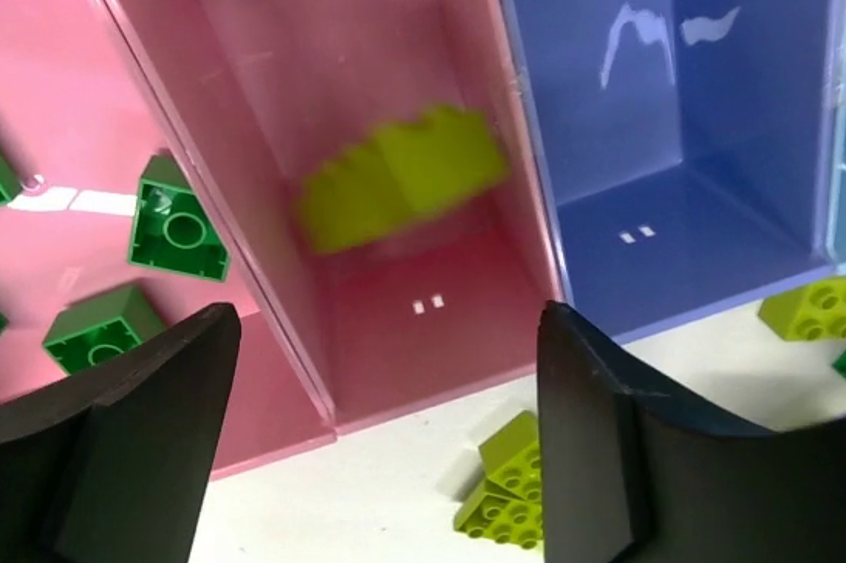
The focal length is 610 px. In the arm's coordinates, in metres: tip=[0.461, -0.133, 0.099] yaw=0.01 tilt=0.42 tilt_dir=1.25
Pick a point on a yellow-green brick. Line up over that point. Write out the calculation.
Yellow-green brick: at (401, 177)
Where the gripper would land: (349, 242)
Error right in the image: about 0.014 m
Error up in the image: about 0.024 m
Image right, in the arm's axes = (cos(yaw), sin(yaw)) = (cos(0.01), sin(0.01)) = (1.000, 0.010)
Image up, in the arm's axes = (-sin(yaw), cos(yaw)) = (-0.010, 1.000)
Move = error right * image right + error up * image up = 0.014 * (1.000, 0.010) + 0.024 * (-0.010, 1.000) = (0.014, 0.024) m
Target = tip + move = (0.461, -0.133) + (0.014, 0.024) = (0.475, -0.109) m
Length of the move = sqrt(0.014^2 + 0.024^2) = 0.028 m
Lined up before the move (within 0.02 m)? 0.028 >= 0.02, so no
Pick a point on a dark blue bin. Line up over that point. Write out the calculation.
Dark blue bin: at (667, 109)
Where the gripper would land: (349, 242)
Error right in the image: about 0.116 m
Error up in the image: about 0.030 m
Image right, in the arm's axes = (cos(yaw), sin(yaw)) = (cos(0.01), sin(0.01)) = (1.000, 0.010)
Image up, in the arm's axes = (-sin(yaw), cos(yaw)) = (-0.010, 1.000)
Move = error right * image right + error up * image up = 0.116 * (1.000, 0.010) + 0.030 * (-0.010, 1.000) = (0.116, 0.031) m
Target = tip + move = (0.461, -0.133) + (0.116, 0.031) = (0.577, -0.102) m
Length of the move = sqrt(0.116^2 + 0.031^2) = 0.120 m
Lined up before the move (within 0.02 m)? 0.120 >= 0.02, so no
